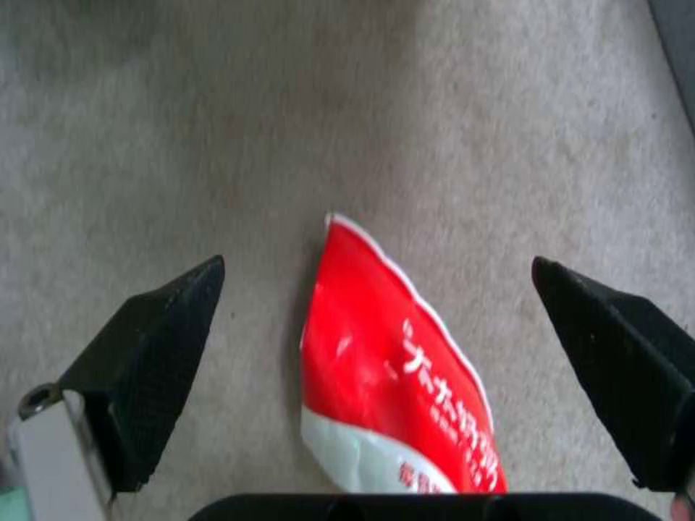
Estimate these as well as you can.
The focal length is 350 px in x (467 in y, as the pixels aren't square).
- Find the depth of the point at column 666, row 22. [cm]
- 38.6 centimetres
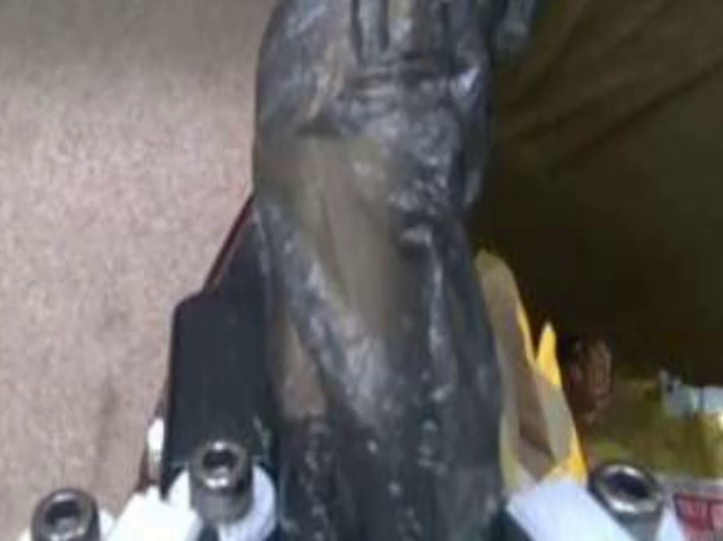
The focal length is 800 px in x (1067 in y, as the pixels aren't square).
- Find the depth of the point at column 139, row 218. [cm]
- 46.3 centimetres
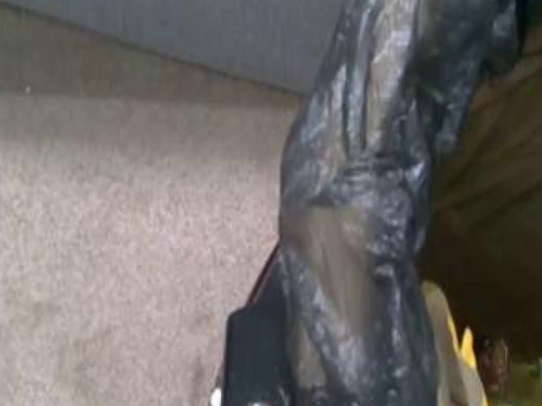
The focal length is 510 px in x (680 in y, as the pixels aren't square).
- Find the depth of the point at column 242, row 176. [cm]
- 52.3 centimetres
